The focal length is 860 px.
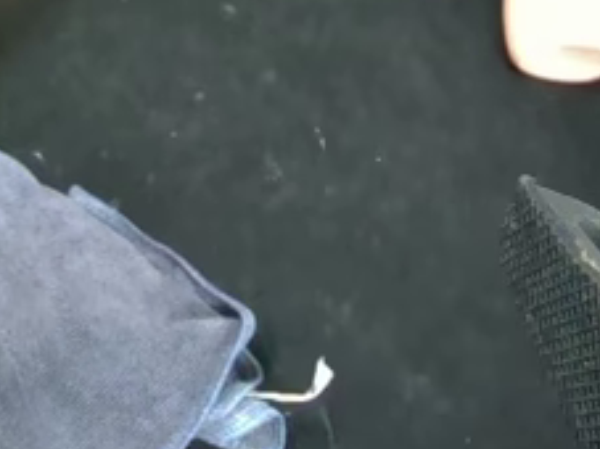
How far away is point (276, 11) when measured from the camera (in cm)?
41.2

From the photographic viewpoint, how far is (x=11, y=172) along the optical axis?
0.925ft

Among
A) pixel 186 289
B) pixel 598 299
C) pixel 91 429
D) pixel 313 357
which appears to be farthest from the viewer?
pixel 313 357

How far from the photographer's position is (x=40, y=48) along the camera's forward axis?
355 mm

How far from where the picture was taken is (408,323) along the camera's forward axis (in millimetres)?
356

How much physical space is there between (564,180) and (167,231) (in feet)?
0.623

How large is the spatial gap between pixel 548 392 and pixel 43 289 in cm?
21.0

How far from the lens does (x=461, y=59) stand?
43.5cm

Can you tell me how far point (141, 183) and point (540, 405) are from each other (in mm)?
180

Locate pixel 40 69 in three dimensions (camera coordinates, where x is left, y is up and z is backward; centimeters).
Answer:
(10.9, 6.6, -35.0)

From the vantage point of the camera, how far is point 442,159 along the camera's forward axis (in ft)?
1.322

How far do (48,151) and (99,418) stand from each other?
0.425ft

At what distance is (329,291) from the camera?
0.349 m

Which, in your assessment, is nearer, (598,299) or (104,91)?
(598,299)

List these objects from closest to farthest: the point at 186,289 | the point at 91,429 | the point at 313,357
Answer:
the point at 91,429, the point at 186,289, the point at 313,357

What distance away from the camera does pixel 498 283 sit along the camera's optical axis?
1.246 feet

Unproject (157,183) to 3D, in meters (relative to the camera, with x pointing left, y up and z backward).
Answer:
(0.059, 0.017, -0.345)

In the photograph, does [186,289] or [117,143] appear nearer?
[186,289]

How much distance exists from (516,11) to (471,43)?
2.4 cm

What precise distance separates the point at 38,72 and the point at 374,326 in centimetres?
17.3

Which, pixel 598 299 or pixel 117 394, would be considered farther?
pixel 117 394

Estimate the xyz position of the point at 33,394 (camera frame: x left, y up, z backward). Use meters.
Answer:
(0.081, -0.052, -0.249)

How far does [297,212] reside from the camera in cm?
36.2
